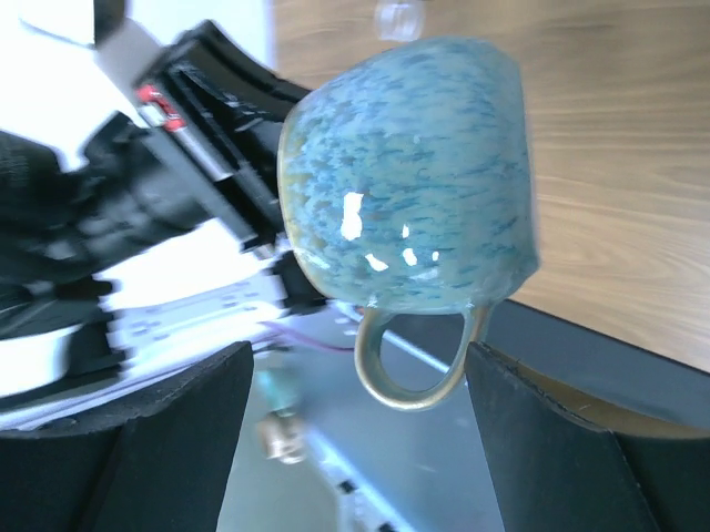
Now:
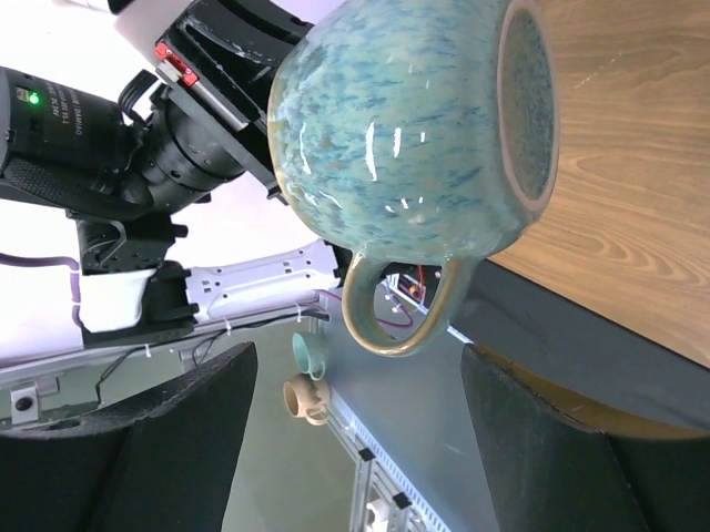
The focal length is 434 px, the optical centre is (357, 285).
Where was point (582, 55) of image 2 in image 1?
hidden
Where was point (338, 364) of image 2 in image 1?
[308, 396]
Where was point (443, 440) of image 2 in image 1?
[416, 461]
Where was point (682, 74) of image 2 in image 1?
[570, 63]
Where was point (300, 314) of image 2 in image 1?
[265, 349]
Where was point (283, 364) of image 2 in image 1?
[252, 404]
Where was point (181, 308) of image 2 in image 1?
[113, 363]
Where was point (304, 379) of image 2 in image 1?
[274, 417]
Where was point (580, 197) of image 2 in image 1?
hidden
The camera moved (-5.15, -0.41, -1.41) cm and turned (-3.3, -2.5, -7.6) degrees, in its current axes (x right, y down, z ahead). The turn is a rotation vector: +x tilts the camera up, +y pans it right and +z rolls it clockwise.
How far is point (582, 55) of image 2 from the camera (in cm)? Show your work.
Match in image 1: hidden, so can't triangulate
Depth ≈ 41.6 cm
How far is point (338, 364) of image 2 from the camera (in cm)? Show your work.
Match in image 1: (308, 396)
Lens distortion: small
Corrected for the turn = (308, 396) rotated by (3.3, 2.5, 7.6) degrees = (315, 363)
Disparity in x = 315 − 338 = -23 px
Pixels from centre = 315 − 357 = -42 px
Depth = (focal length × move right − pixels from centre × move ahead) / disparity = (434 × (-5.15) − (-42) × (-1.41)) / (-23) = (-2235.1 − 59.22) / (-23) = -2294.32 / (-23) = 99.8 cm
